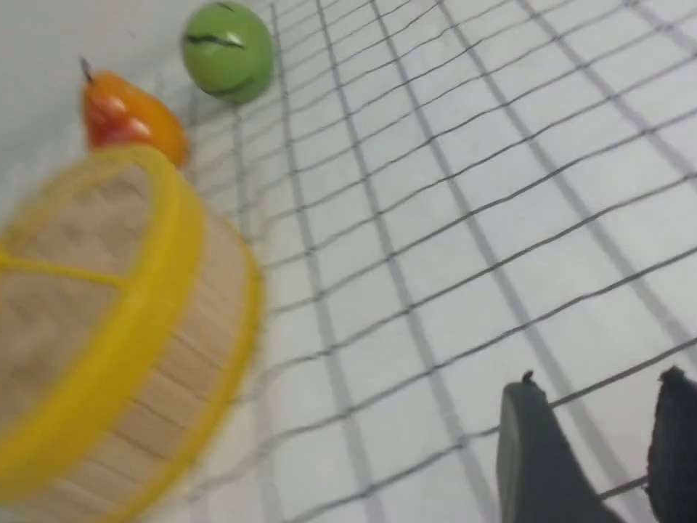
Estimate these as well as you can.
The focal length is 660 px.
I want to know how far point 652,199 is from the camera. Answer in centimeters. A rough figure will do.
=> 30 cm.
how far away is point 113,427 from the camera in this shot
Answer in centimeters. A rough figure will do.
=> The depth is 32 cm.
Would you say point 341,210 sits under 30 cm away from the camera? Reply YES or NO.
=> NO.
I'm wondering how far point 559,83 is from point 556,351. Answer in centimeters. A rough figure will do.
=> Roughly 19 cm in a straight line.
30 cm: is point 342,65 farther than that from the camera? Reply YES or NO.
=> YES.
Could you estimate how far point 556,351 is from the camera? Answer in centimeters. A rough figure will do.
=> Maybe 27 cm.
